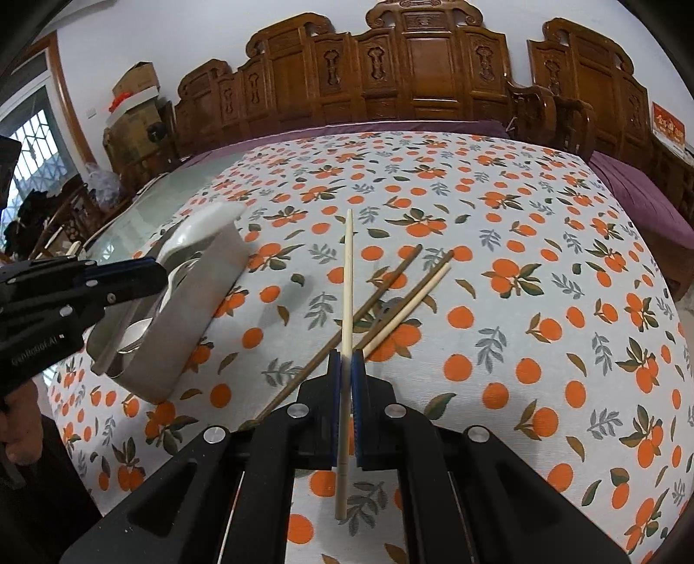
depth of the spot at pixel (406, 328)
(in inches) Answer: 7.7 in
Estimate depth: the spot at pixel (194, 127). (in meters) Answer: 1.396 m
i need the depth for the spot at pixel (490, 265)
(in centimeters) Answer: 22.0 cm
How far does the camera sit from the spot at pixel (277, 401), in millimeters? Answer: 175 mm
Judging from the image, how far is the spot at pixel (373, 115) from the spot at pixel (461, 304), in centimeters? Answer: 116.5 cm
